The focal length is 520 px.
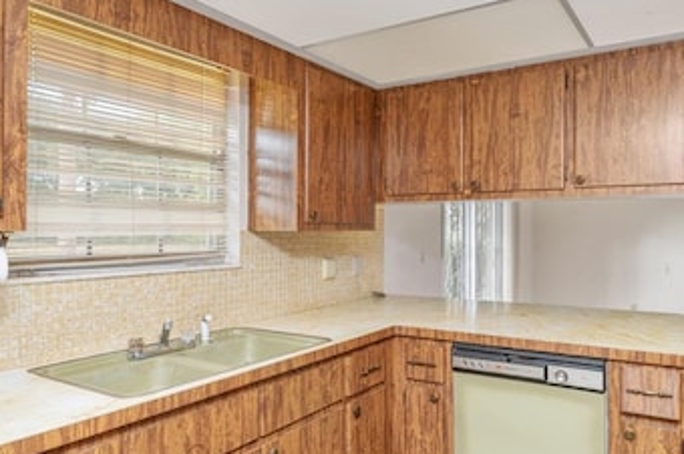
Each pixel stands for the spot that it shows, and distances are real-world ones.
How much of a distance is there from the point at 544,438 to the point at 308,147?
166 cm

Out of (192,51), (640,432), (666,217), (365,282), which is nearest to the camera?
(640,432)

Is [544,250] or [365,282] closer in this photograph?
[365,282]

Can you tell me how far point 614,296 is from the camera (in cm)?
543

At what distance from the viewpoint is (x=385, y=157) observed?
3.01 meters

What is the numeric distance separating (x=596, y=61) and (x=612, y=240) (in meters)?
3.74

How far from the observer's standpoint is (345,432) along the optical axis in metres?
2.11

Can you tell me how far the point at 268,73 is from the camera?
241 cm

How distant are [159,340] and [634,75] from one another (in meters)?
2.29

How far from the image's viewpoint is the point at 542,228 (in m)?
5.95

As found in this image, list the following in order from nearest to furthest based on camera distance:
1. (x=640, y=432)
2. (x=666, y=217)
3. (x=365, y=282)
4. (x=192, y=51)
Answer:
(x=640, y=432), (x=192, y=51), (x=365, y=282), (x=666, y=217)

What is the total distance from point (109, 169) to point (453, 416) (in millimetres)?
1702

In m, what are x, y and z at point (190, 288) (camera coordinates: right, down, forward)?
(-0.61, 0.26, 2.32)

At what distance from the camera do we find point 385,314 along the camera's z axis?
2.69 meters

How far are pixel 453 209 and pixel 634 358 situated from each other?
2.50m

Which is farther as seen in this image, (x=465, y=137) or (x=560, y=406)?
(x=465, y=137)

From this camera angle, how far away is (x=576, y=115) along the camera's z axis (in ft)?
7.75

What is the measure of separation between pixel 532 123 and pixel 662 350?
1247 millimetres

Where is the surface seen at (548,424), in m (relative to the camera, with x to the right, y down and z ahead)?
(0.83, 0.79, 1.97)

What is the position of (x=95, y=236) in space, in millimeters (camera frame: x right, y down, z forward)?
(-880, 36, 2082)

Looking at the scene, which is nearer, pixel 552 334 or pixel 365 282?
pixel 552 334

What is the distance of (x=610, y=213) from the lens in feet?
17.8

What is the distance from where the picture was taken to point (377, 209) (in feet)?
11.0
